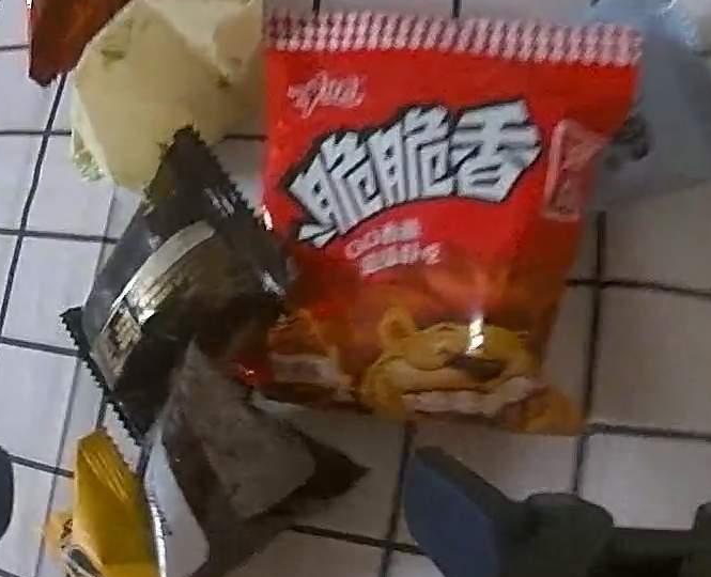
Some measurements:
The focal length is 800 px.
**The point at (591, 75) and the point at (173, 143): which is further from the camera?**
the point at (173, 143)

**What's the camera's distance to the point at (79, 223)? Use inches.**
10.0 in

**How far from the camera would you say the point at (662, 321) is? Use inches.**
8.2 in

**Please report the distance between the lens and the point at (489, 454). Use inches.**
8.2 in

